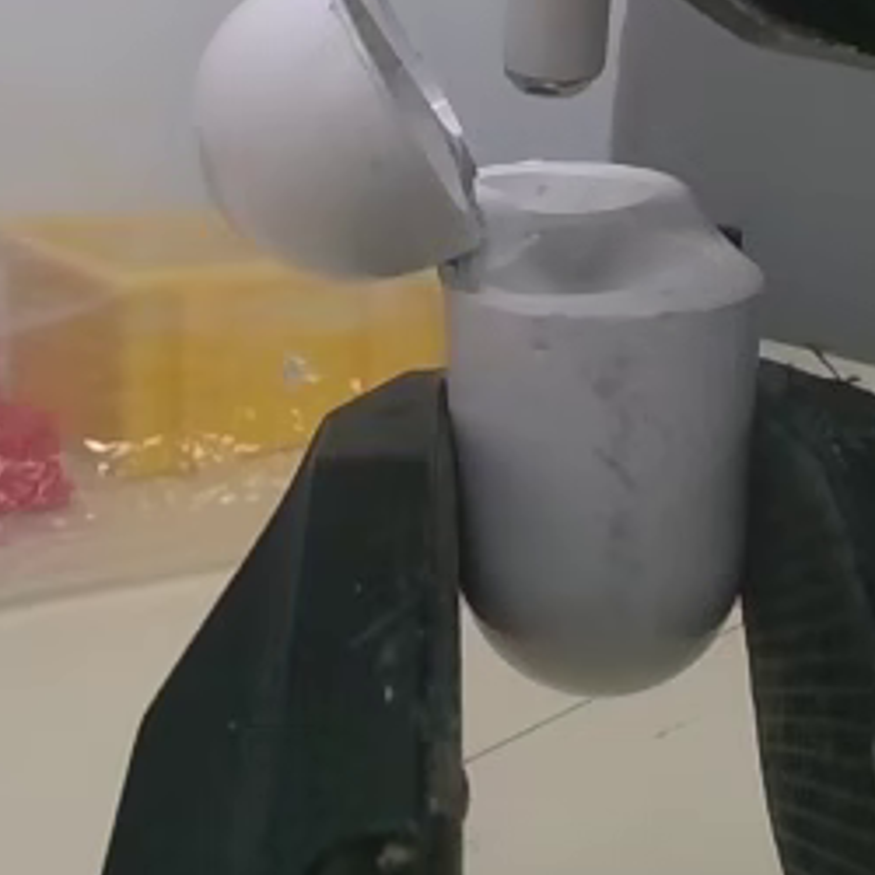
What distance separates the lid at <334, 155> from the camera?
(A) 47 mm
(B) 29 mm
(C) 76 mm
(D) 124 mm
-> (C)
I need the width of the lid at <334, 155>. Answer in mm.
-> 14 mm.
